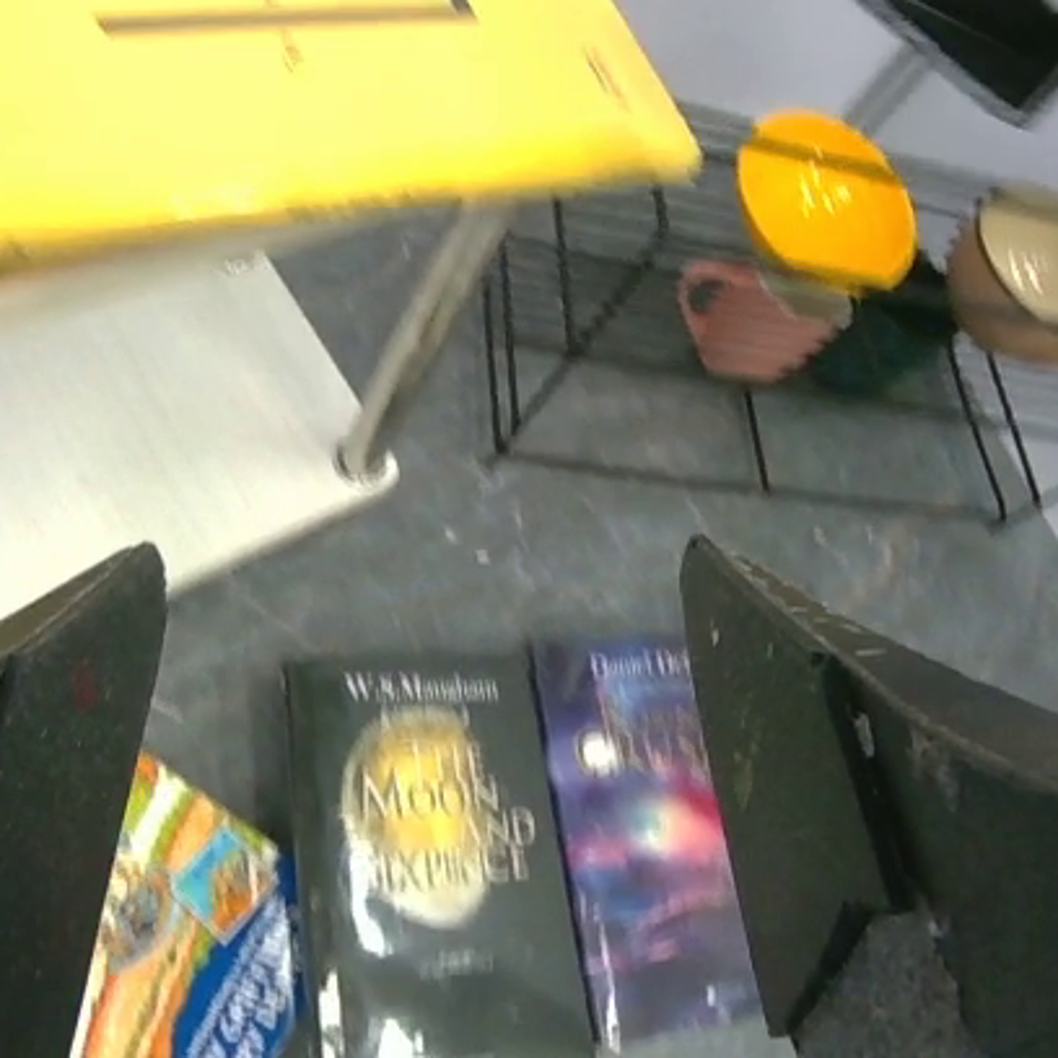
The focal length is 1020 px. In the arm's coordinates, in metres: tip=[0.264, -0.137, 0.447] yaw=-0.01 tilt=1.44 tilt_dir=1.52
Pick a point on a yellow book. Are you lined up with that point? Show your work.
Yellow book: pixel (146, 27)
Where the gripper would land if lowered vertically: (184, 908)
Error right in the picture: about -0.061 m
Error up in the picture: about 0.161 m
Picture right, in the arm's axes = (cos(yaw), sin(yaw)) = (cos(-0.01), sin(-0.01)) = (1.000, -0.010)
Picture up, in the arm's axes = (-sin(yaw), cos(yaw)) = (0.010, 1.000)
Move = error right * picture right + error up * picture up = -0.061 * (1.000, -0.010) + 0.161 * (0.010, 1.000) = (-0.059, 0.162) m
New position = tip + move = (0.264, -0.137) + (-0.059, 0.162) = (0.205, 0.025) m
Length of the move = sqrt((-0.059)^2 + 0.162^2) = 0.172 m
Lined up (within 0.02 m)? 0.172 >= 0.02, so no
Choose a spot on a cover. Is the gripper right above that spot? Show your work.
Cover: pixel (439, 942)
Where the gripper would land if lowered vertically: (184, 908)
Error right in the picture: about 0.125 m
Error up in the picture: about -0.012 m
Picture right, in the arm's axes = (cos(yaw), sin(yaw)) = (cos(-0.01), sin(-0.01)) = (1.000, -0.010)
Picture up, in the arm's axes = (-sin(yaw), cos(yaw)) = (0.010, 1.000)
Move = error right * picture right + error up * picture up = 0.125 * (1.000, -0.010) + (-0.012) * (0.010, 1.000) = (0.125, -0.013) m
New position = tip + move = (0.264, -0.137) + (0.125, -0.013) = (0.389, -0.150) m
Length of the move = sqrt(0.125^2 + (-0.013)^2) = 0.126 m
Lined up (within 0.02 m)? 0.126 >= 0.02, so no
